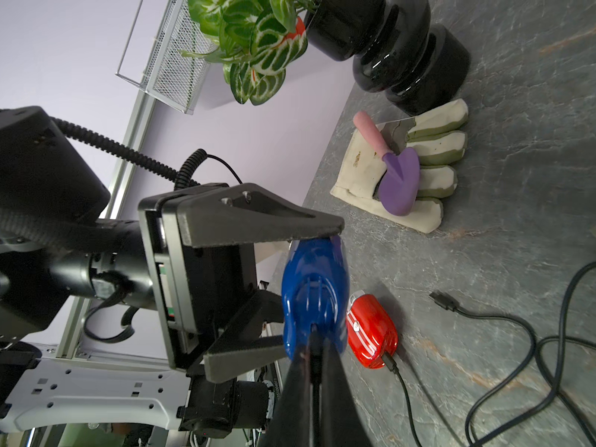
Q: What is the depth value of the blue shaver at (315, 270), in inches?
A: Approximately 4.4 in.
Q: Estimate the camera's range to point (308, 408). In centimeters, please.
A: Approximately 6.5 cm.
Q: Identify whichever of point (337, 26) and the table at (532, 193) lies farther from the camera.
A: Point (337, 26).
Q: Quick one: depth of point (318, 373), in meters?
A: Approximately 0.082 m.
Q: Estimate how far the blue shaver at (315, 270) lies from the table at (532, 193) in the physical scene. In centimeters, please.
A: Approximately 19.3 cm.
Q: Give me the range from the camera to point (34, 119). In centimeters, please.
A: Approximately 13.6 cm.
